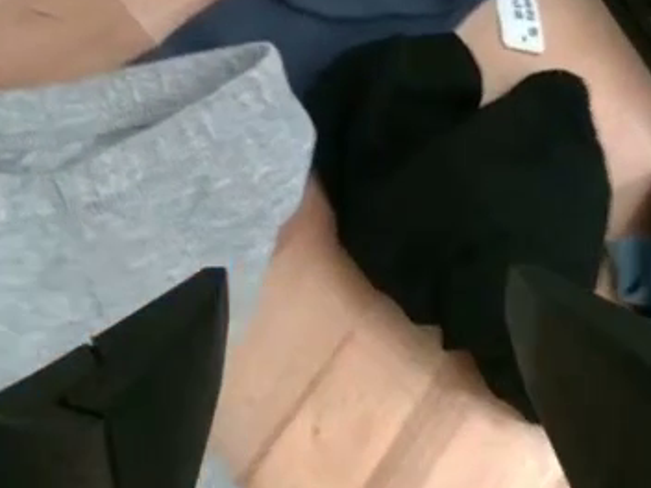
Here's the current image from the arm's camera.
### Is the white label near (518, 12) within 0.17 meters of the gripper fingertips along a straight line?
no

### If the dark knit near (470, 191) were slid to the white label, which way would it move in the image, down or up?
up

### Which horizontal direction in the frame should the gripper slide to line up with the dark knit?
right

